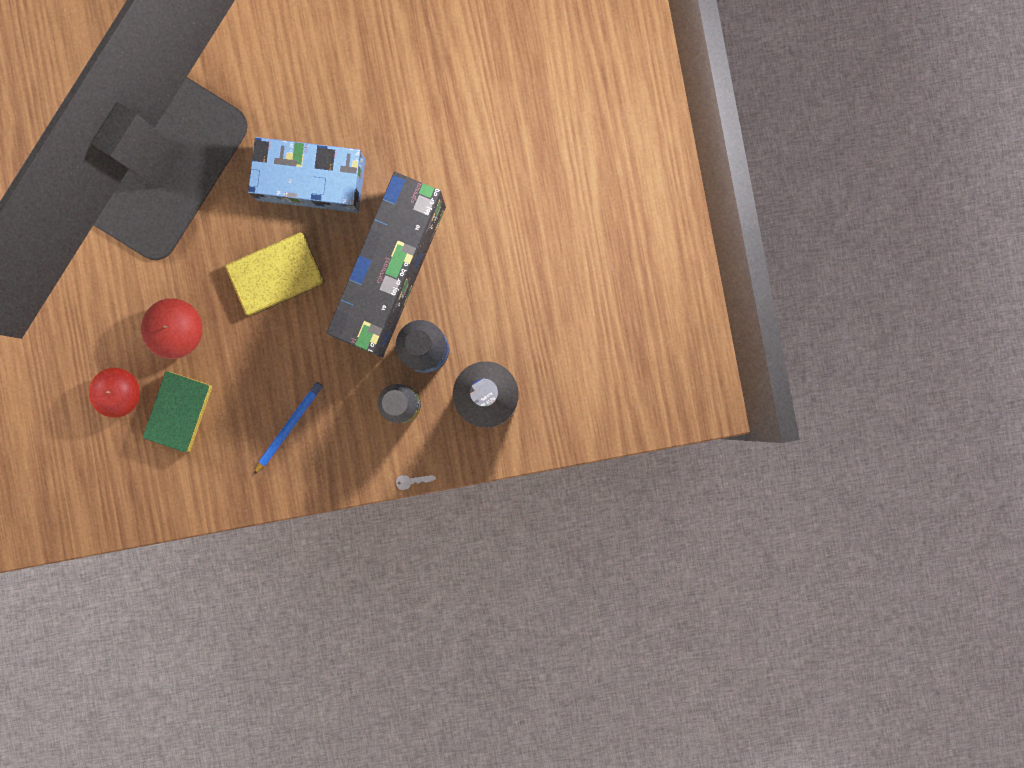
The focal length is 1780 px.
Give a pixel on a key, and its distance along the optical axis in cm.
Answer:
[409, 481], 223.1 cm

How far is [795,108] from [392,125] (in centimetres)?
97.8

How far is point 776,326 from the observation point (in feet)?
6.51

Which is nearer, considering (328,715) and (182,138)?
(182,138)

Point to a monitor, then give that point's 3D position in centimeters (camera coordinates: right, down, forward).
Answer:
[106, 127], at (-44.6, -28.2, 196.4)

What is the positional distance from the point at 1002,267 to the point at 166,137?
1.46 m

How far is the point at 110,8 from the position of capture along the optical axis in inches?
88.52

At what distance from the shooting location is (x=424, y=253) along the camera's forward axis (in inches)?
86.95

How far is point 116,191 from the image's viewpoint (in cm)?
223.3

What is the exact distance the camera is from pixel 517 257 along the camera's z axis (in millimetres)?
2241

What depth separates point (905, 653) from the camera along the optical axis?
9.723 feet

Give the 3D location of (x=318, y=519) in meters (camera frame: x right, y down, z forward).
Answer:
(-0.322, 0.226, 2.969)

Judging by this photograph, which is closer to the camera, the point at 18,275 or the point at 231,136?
the point at 18,275

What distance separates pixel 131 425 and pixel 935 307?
4.620 ft

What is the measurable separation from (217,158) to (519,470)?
0.54 m

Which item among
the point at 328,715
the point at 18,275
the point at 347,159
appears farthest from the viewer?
the point at 328,715

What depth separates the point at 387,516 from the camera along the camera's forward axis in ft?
9.74

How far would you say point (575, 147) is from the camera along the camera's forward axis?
7.362 feet

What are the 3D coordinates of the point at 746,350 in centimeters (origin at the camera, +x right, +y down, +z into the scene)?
(28.0, -4.0, 212.9)
